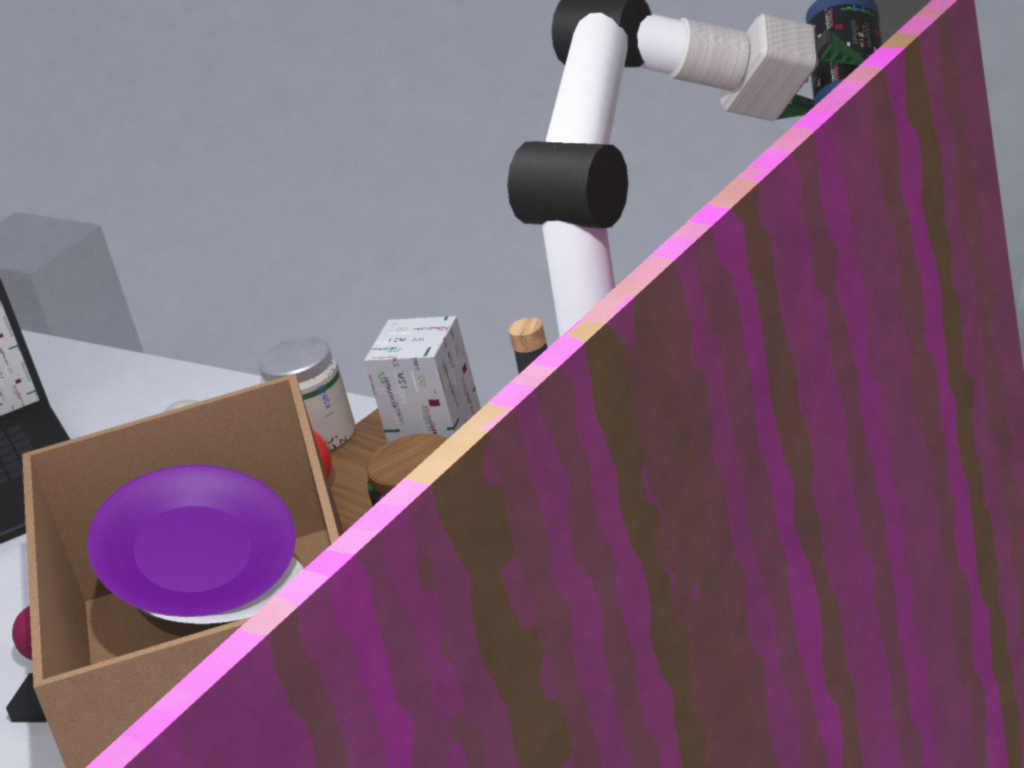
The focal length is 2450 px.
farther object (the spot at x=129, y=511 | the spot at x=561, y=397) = spot at x=129, y=511
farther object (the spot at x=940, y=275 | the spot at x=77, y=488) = spot at x=77, y=488
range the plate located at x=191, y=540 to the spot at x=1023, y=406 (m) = 0.74
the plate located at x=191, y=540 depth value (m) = 2.19
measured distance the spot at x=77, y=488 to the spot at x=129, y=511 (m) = 0.08
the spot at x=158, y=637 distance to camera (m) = 2.24
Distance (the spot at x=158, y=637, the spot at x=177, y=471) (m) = 0.15
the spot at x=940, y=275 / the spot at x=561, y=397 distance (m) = 0.49
